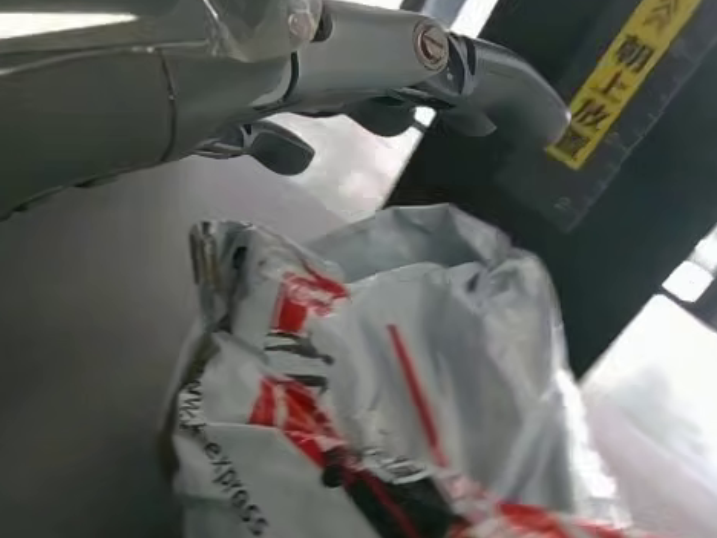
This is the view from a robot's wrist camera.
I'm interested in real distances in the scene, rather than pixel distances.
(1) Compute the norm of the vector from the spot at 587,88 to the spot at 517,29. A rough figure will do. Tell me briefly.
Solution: Close to 4 centimeters.
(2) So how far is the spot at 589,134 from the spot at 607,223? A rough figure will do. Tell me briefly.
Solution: ~4 centimeters
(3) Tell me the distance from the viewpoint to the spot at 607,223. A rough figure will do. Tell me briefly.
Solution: Roughly 30 centimeters.
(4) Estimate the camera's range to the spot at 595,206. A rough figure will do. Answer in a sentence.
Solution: I'd estimate 30 centimeters.
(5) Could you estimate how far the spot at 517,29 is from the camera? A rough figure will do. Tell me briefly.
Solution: 29 centimeters, roughly.
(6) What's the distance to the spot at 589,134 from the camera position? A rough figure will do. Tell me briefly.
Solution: 29 centimeters from the camera.
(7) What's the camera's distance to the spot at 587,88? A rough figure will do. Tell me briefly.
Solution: 29 centimeters or so.
